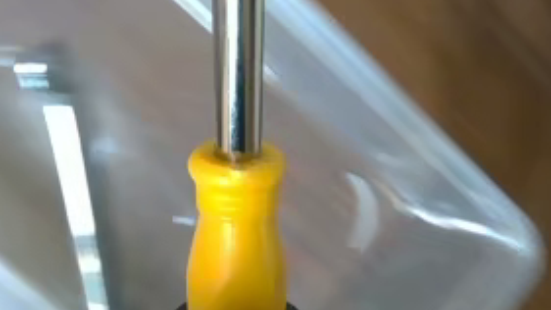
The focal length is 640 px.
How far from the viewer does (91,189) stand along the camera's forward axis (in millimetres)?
309

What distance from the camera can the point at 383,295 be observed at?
0.339 meters

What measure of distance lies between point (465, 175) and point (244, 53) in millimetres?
291

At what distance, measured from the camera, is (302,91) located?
0.325m

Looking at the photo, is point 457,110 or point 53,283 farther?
point 457,110

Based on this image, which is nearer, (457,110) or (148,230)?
(148,230)

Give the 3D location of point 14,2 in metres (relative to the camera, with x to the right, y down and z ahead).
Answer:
(-0.125, -0.072, 0.298)

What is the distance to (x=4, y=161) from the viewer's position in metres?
0.302

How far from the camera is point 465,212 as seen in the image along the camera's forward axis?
0.344 meters

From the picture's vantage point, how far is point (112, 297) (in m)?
0.315

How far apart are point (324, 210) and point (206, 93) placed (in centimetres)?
8.5

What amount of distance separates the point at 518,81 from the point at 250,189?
0.302 metres

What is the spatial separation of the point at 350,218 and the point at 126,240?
0.378ft

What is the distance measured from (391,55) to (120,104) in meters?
0.139

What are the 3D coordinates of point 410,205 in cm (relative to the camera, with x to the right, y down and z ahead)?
(7.0, 2.7, 33.8)

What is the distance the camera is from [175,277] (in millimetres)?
319

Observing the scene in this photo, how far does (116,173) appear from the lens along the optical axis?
31.1 cm

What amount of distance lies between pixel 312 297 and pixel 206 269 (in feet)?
0.862

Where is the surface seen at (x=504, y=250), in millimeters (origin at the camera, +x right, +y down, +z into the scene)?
(123, 52, 349)

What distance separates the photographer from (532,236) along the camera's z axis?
13.83 inches

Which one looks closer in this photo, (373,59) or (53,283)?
(53,283)
